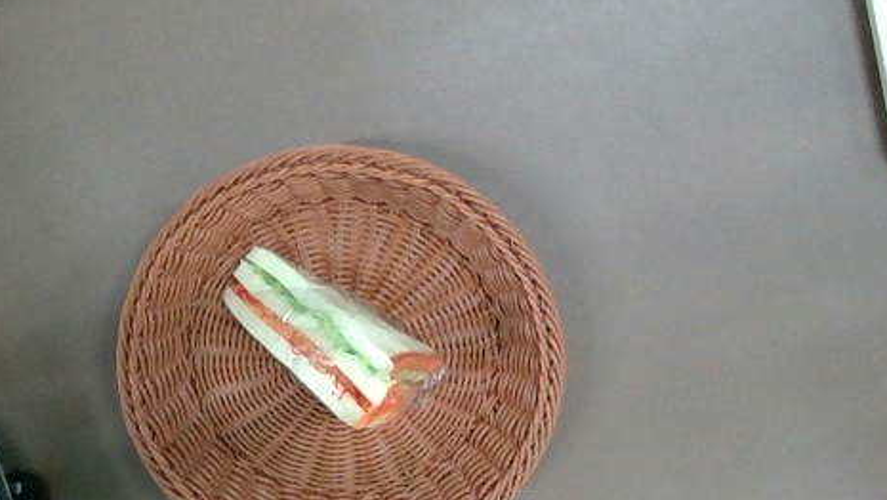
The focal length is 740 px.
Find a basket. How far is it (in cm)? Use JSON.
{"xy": [306, 493], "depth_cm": 54.9}
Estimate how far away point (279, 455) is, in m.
0.54
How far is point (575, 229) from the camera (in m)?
0.53
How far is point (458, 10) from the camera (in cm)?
49.7
